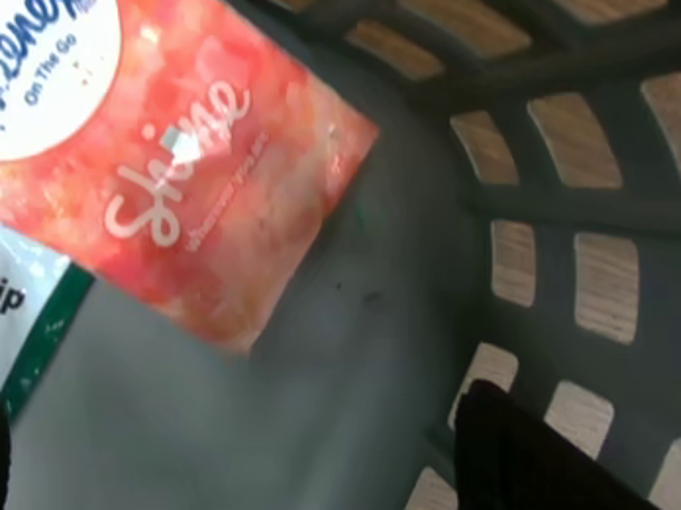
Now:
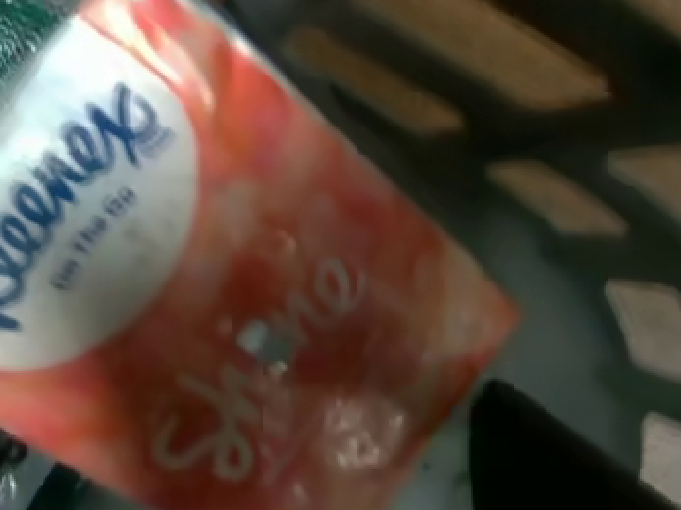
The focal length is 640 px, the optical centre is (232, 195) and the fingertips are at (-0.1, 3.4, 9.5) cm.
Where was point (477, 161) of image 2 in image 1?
[340, 31]
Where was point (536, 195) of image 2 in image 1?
[383, 50]
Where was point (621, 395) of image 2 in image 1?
[475, 213]
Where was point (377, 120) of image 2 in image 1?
[263, 2]
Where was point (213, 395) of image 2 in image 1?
[146, 182]
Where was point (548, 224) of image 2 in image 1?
[402, 75]
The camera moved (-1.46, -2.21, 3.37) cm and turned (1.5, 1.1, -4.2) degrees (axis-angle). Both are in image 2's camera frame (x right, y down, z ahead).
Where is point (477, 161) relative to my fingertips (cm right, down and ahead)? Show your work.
In image 1: (340, 31)
Lens distortion: small
Without the rotation = (340, 31) rotated by (-1.5, -1.1, 4.2) degrees = (338, 57)
Shift in x = 338 - 477 = -139 px
Pixels from centre = 338 - 232 = 106 px
Depth = (focal length × move right - pixels from centre × move ahead) / shift = (640 × (-1.46) - 106 × 3.37) / (-139) = (-934.4 - 357.22) / (-139) = -1291.62 / (-139) = 9.3 cm
Right of the camera = (x - centre x) × depth / focal length = (477 - 232) × 9.3 / 640 = 3.6 cm
Down from the camera = (y - centre y) × depth / focal length = (161 - 195) × 9.3 / 640 = -0.5 cm
From the fingertips = (right, down, depth) - fingertips = (3.6, -0.5, 9.3) - (-0.1, 3.4, 9.5) = (3.7, -3.9, -0.2) cm
Would the fingertips close on that exact spot? no
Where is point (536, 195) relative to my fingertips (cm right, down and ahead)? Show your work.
In image 1: (383, 50)
Lens distortion: small
Without the rotation = (383, 50) rotated by (-1.5, -1.1, 4.2) degrees = (379, 79)
Shift in x = 379 - 536 = -157 px
Pixels from centre = 379 - 232 = 147 px
Depth = (focal length × move right - pixels from centre × move ahead) / shift = (640 × (-1.46) - 147 × 3.37) / (-157) = (-934.4 - 495.39) / (-157) = -1429.79 / (-157) = 9.1 cm
Right of the camera = (x - centre x) × depth / focal length = (536 - 232) × 9.1 / 640 = 4.3 cm
Down from the camera = (y - centre y) × depth / focal length = (195 - 195) × 9.1 / 640 = 0.0 cm
From the fingertips = (right, down, depth) - fingertips = (4.3, 0.0, 9.1) - (-0.1, 3.4, 9.5) = (4.4, -3.4, -0.4) cm
Would the fingertips close on that exact spot? no
